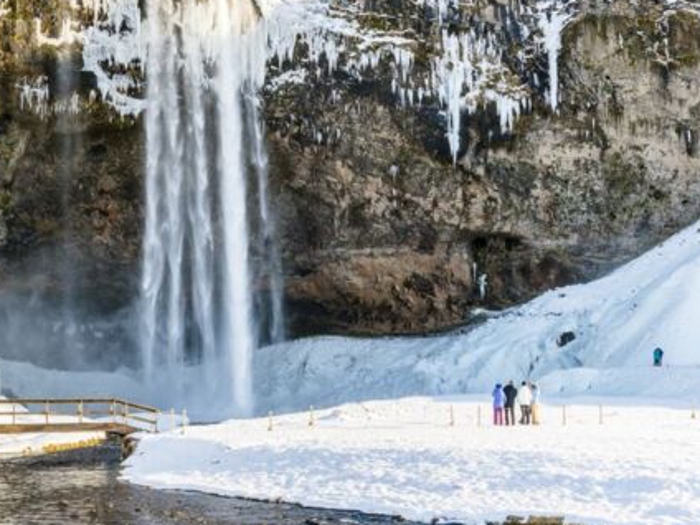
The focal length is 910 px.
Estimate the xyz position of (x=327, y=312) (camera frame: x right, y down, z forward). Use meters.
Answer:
(-1.51, 3.32, 60.53)

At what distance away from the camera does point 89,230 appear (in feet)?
175

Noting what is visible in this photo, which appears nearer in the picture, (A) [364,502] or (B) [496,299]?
(A) [364,502]

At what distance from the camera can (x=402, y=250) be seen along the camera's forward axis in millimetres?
57303

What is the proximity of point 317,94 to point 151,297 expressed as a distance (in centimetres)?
1510

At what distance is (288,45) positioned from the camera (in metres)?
51.0

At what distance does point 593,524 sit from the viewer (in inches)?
660

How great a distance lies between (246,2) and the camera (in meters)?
50.1

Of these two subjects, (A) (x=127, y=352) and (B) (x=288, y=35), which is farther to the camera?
(A) (x=127, y=352)

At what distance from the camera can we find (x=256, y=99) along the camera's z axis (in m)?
51.0

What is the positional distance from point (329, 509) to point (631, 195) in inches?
1731

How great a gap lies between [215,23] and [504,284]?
24705mm

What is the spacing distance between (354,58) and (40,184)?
63.2 feet

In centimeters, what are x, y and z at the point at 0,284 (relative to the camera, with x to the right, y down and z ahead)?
(-2167, 138, 5552)

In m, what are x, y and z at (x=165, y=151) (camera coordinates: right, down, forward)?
(-10.31, -6.24, 50.48)

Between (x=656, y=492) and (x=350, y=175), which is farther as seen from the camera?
(x=350, y=175)

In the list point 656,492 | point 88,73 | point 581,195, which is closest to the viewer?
point 656,492

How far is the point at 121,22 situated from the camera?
155 ft

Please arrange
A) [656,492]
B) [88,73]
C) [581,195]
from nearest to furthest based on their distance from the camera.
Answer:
[656,492] → [88,73] → [581,195]

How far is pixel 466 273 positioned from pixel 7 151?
28.9 metres

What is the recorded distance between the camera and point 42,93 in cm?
4755

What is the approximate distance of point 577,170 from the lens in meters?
57.3

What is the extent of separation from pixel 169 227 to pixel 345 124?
38.6 feet
